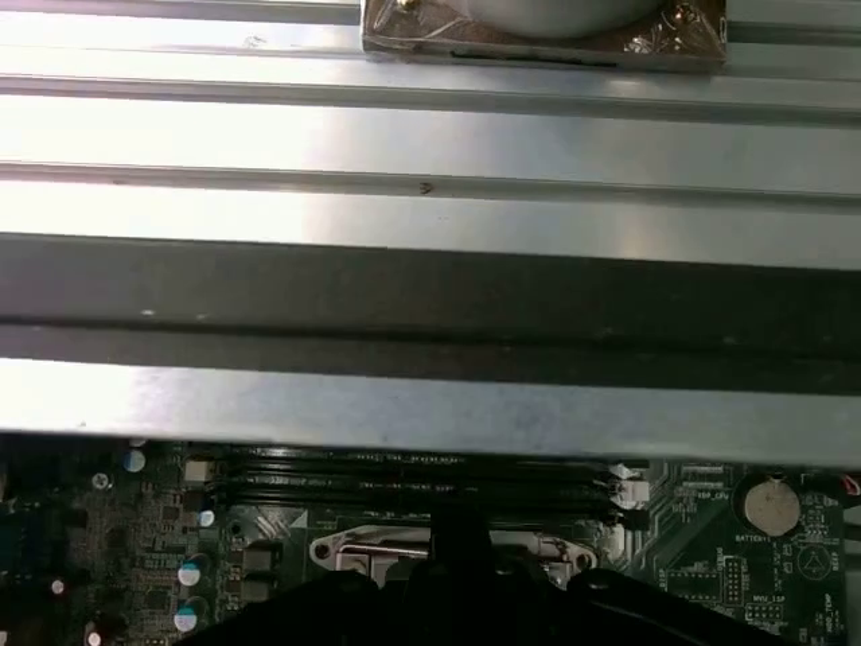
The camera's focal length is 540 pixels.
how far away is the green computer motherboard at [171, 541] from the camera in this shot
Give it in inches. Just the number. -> 7.5
